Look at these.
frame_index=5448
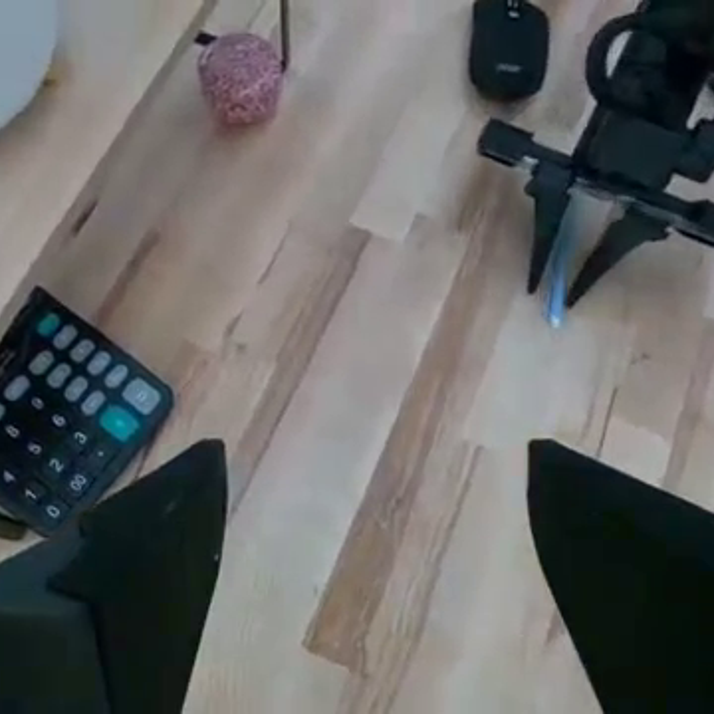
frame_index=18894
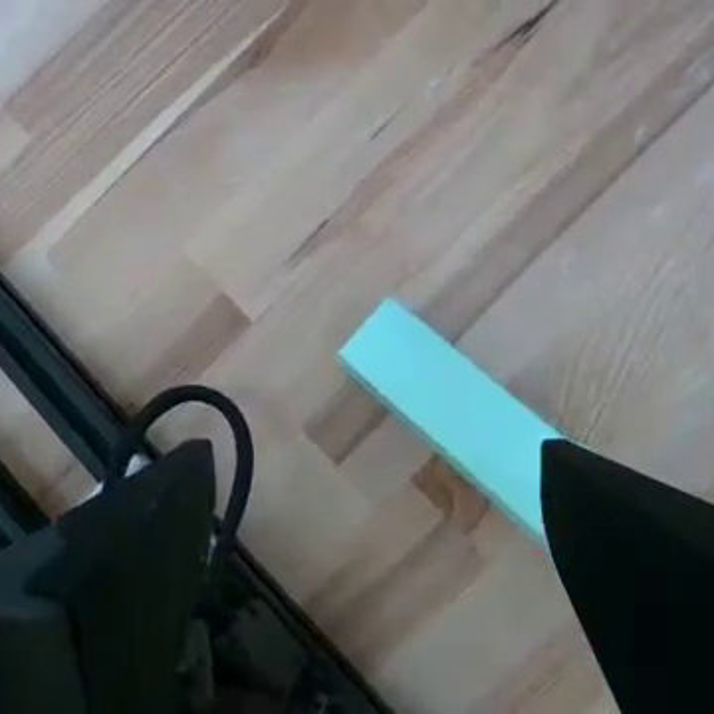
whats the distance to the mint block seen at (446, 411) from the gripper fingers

The mint block seen at (446, 411) is located 98 millimeters from the end effector's fingertips.

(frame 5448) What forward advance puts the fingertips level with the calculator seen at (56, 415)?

The along-axis distance from the fingertips to the calculator seen at (56, 415) works out to 277 millimeters.

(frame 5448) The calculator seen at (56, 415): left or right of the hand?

Relative to my fingers, the calculator seen at (56, 415) is on my left.

